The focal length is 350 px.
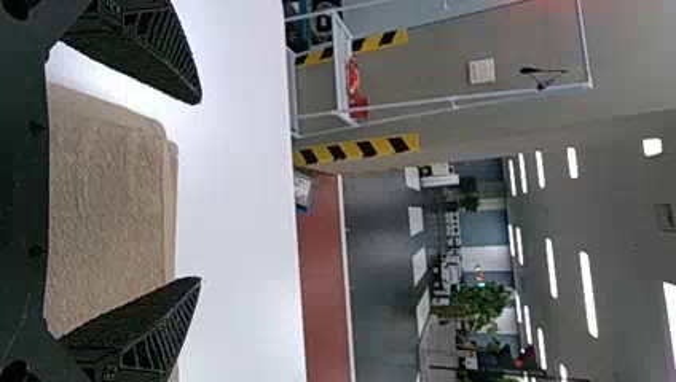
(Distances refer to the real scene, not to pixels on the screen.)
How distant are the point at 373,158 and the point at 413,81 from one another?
1.710 feet

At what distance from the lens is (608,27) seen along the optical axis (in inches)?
64.72

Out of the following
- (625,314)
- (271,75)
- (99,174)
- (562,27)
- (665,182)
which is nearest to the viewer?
(99,174)

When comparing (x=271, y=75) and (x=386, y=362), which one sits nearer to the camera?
(x=271, y=75)

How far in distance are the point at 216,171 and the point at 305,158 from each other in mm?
1911

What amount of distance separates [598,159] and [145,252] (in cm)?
559.5

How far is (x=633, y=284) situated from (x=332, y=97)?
4139 millimetres

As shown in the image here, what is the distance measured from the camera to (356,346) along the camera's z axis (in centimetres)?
335.2

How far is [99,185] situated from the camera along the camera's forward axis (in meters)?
0.213

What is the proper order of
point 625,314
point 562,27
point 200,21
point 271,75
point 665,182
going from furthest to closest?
point 625,314 > point 665,182 > point 562,27 > point 271,75 > point 200,21

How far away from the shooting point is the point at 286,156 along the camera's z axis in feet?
1.439

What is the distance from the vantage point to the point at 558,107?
1700 mm

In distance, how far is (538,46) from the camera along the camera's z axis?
1752 millimetres

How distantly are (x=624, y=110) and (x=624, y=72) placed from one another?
0.601 feet

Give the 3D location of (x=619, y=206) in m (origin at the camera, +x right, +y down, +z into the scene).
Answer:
(3.326, 0.196, 4.041)

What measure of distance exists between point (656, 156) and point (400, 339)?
375.1 centimetres

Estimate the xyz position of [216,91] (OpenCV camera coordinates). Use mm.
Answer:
(-116, -93, 326)

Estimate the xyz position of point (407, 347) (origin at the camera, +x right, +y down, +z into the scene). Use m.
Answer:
(1.095, 2.513, 5.446)

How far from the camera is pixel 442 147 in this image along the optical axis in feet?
6.635

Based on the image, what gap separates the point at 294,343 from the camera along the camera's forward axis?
42.0cm

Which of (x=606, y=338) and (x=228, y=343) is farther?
(x=606, y=338)

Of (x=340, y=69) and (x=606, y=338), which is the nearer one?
(x=340, y=69)

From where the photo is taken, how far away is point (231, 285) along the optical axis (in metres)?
0.327
